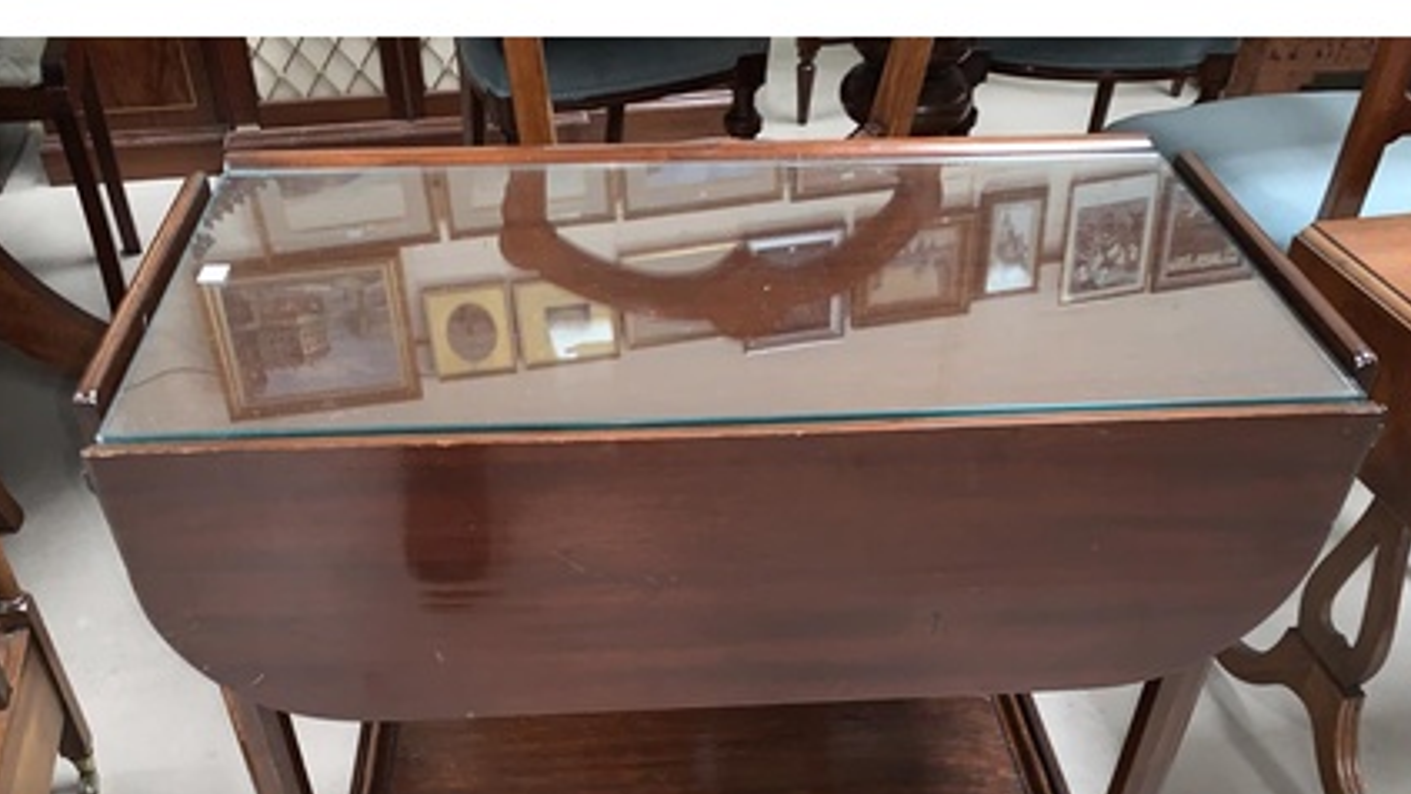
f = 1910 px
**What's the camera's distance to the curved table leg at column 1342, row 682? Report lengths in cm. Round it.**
155 cm

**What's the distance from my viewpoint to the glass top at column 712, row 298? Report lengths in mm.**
1113 mm

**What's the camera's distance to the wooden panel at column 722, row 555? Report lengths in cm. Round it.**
103 cm

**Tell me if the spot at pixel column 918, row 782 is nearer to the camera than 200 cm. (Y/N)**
Y

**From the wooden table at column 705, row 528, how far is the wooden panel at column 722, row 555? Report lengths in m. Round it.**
0.02 m

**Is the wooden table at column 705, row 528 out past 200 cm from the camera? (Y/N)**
N

